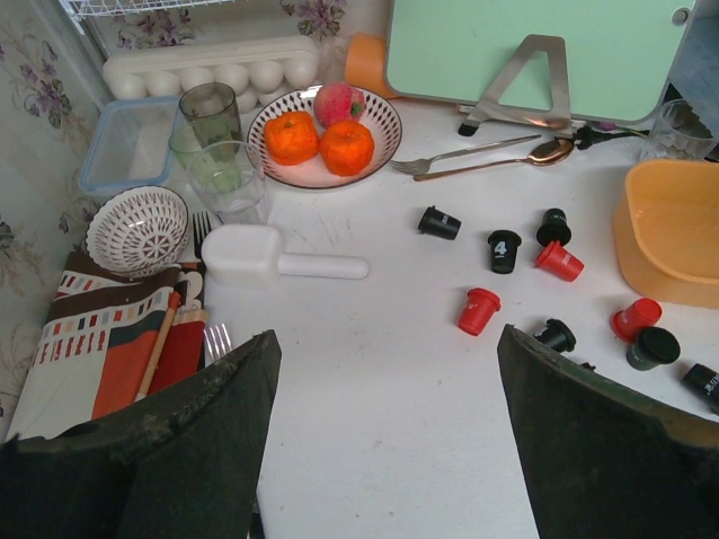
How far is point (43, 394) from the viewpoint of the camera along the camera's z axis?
43.1cm

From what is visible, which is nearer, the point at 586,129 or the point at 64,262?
the point at 64,262

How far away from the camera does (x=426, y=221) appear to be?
1.660ft

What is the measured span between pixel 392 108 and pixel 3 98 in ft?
1.476

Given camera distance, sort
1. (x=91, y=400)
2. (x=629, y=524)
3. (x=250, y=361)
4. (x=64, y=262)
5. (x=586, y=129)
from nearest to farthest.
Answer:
(x=629, y=524) → (x=250, y=361) → (x=91, y=400) → (x=64, y=262) → (x=586, y=129)

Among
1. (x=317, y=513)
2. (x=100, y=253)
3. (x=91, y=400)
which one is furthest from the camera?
(x=100, y=253)

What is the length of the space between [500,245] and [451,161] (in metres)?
0.166

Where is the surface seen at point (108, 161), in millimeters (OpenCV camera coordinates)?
(-319, -137, 557)

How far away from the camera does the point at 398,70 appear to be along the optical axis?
59.6 cm

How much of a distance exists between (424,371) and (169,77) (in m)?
0.512

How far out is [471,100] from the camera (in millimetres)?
588

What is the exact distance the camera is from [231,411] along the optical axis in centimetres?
10.2

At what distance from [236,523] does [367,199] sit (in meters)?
0.485

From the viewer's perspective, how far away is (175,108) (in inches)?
23.82

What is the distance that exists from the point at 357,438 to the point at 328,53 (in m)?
0.540

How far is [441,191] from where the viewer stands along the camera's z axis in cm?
56.5

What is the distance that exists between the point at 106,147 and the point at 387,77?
14.92 inches

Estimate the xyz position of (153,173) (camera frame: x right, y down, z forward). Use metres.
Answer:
(-0.279, -0.131, 0.597)

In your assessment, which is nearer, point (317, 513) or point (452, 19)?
point (317, 513)

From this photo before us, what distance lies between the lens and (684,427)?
6.6cm

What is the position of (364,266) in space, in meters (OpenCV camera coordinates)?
(0.006, -0.003, 0.493)

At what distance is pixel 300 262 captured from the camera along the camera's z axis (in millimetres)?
498
